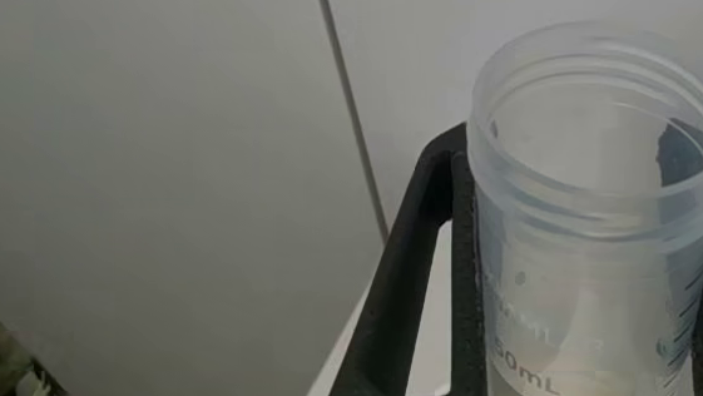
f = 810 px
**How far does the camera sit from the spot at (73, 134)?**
50.7cm

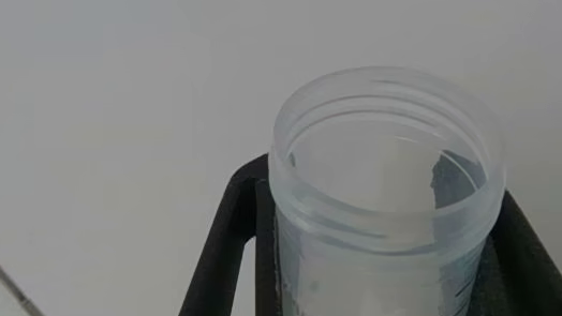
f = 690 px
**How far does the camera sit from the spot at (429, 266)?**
9.5cm

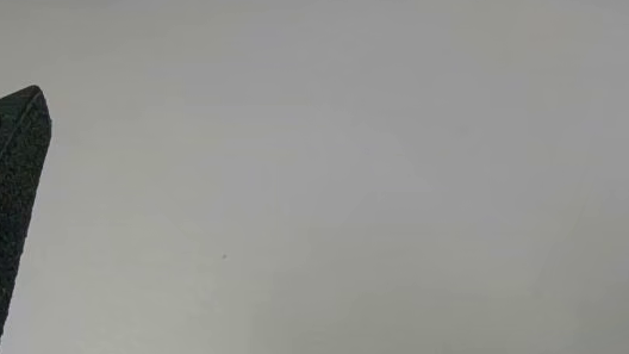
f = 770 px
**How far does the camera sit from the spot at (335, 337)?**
25.1cm

